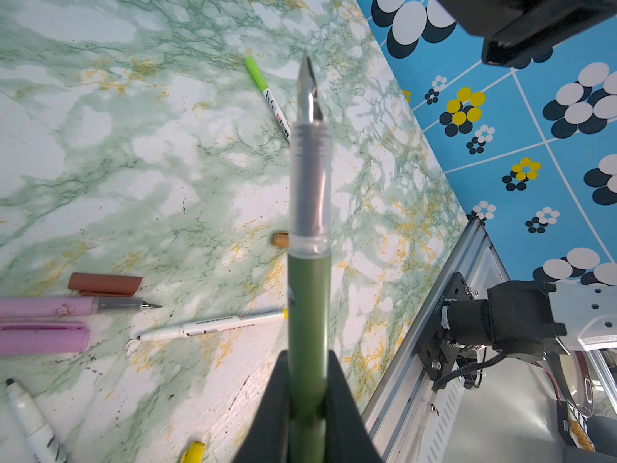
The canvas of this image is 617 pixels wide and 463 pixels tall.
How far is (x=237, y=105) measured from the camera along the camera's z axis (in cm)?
29.9

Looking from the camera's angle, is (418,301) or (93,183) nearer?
(93,183)

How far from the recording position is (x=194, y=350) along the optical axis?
0.22 m

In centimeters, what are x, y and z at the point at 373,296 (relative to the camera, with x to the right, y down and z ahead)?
(8.8, 8.1, 35.8)

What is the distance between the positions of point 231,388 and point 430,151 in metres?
0.57

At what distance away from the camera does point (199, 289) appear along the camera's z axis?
23.0 cm

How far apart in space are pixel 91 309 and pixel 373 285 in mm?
301

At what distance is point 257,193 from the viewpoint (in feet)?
0.94

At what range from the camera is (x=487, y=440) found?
1.398 feet

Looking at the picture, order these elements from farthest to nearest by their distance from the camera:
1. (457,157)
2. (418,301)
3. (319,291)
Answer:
(457,157) → (418,301) → (319,291)

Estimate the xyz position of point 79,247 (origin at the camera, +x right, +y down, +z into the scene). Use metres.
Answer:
(-0.167, 0.010, 0.188)

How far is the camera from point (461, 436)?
39.1 cm

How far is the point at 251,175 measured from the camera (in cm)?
28.8

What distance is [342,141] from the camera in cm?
40.1

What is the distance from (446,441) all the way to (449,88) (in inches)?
24.02

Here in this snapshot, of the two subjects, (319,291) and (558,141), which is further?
(558,141)

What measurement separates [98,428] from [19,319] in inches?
3.23

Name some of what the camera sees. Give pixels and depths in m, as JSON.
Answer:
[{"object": "light green cap", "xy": [257, 73], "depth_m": 0.313}, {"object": "pink pen", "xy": [20, 309], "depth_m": 0.159}, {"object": "dark green pen", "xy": [309, 281], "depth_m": 0.066}]
